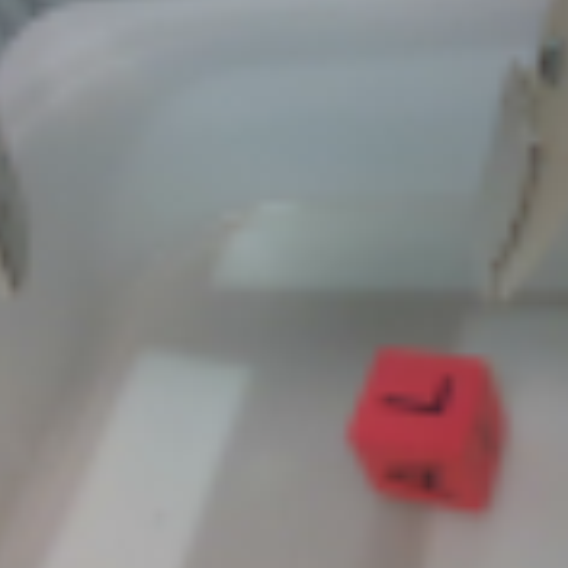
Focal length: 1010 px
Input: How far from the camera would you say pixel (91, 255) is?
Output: 38.1 centimeters
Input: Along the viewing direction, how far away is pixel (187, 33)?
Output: 36.2 centimeters
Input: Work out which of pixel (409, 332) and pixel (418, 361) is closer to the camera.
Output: pixel (418, 361)
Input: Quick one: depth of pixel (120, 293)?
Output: 39.3 centimeters
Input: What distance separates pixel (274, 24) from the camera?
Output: 35.4 centimeters
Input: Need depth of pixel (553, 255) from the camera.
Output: 36.5 centimeters
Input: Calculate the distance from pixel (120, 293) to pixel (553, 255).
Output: 16.3 centimeters
